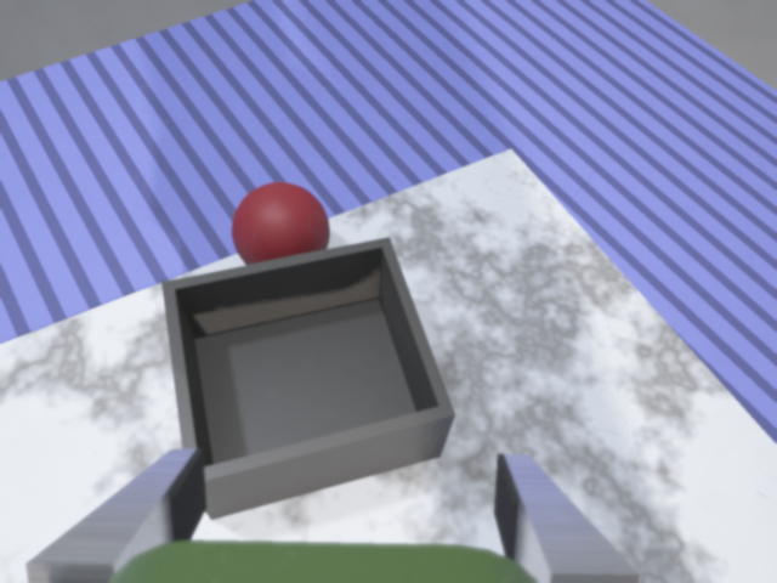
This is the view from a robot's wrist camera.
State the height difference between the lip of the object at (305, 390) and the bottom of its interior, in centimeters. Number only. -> 3.8
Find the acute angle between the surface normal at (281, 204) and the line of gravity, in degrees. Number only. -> 9
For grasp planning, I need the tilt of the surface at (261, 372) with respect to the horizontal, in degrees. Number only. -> 0
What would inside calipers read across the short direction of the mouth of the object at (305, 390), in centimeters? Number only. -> 7.0
